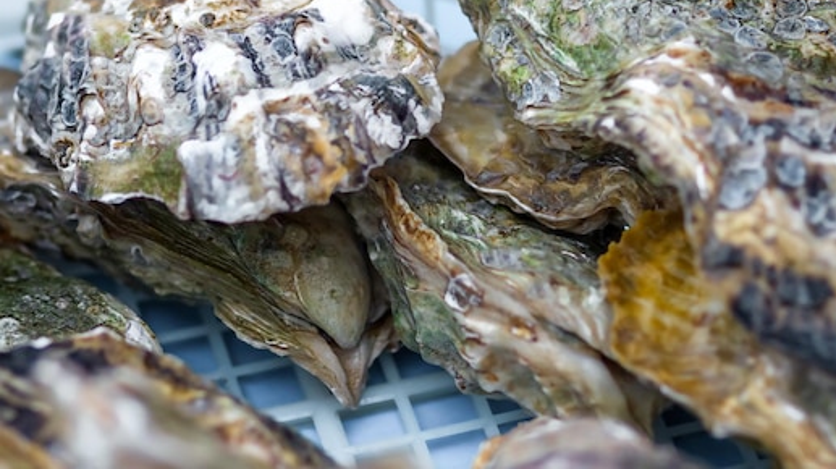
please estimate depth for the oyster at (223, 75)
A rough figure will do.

417 mm

